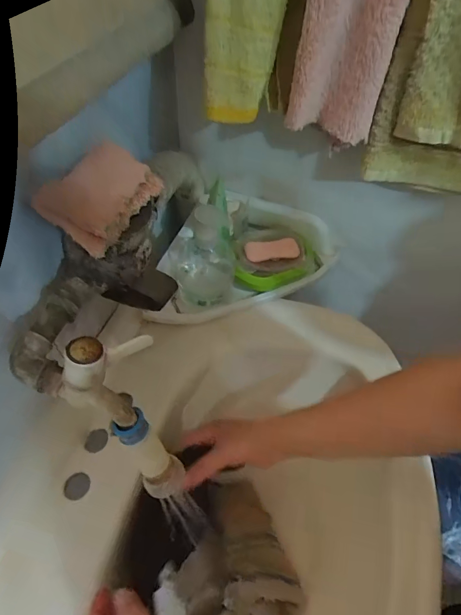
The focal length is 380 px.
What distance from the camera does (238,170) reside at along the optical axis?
594mm

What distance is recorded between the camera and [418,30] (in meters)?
0.359

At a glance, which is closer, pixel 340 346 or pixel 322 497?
pixel 322 497

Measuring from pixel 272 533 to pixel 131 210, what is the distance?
1.399ft

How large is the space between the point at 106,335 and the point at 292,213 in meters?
0.342

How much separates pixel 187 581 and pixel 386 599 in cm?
23.0

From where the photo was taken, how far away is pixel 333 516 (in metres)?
0.465

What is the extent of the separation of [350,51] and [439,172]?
0.184 metres

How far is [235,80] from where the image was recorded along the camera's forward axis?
1.303 feet

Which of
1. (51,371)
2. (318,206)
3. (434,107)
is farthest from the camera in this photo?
(318,206)

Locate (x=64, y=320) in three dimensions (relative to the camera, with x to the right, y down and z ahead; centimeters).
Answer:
(-15.0, 1.2, 34.2)

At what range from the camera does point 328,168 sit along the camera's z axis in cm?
53.7

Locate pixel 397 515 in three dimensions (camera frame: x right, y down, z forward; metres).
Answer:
(0.192, 0.240, 0.437)

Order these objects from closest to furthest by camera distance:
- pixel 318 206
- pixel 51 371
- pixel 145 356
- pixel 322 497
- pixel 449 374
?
pixel 51 371 < pixel 449 374 < pixel 322 497 < pixel 145 356 < pixel 318 206

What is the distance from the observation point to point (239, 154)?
0.573 metres

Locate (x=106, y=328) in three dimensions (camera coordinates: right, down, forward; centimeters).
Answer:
(-17.3, 2.9, 52.7)

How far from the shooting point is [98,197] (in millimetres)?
321

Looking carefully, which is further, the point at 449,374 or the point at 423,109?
the point at 423,109

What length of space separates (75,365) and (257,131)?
41.3 cm

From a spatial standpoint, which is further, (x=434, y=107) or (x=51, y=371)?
(x=434, y=107)

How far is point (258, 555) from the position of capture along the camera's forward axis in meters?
0.463

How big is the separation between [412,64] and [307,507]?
50.9 cm

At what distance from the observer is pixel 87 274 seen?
0.366m
